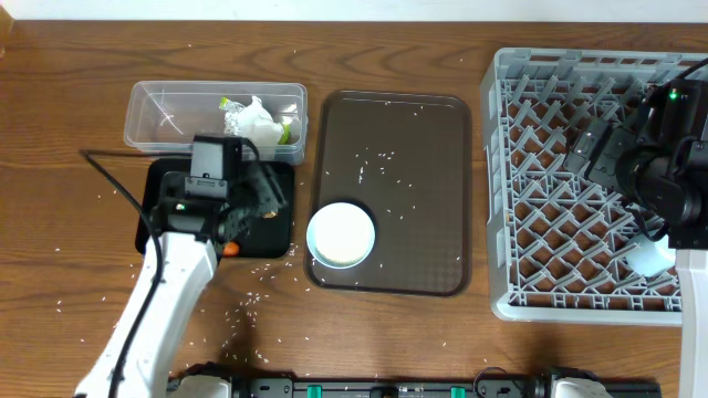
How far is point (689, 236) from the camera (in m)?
0.406
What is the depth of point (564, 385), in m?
0.657
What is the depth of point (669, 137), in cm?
46.0
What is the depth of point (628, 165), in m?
0.529
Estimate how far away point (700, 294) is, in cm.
39.8
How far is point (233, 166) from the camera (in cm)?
62.1
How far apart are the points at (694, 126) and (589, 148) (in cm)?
14.5
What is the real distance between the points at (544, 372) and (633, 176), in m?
0.330
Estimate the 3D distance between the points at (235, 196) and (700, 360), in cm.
51.6
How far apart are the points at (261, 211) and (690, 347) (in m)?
0.523
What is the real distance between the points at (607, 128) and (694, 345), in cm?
24.9
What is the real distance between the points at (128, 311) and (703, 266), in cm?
48.7
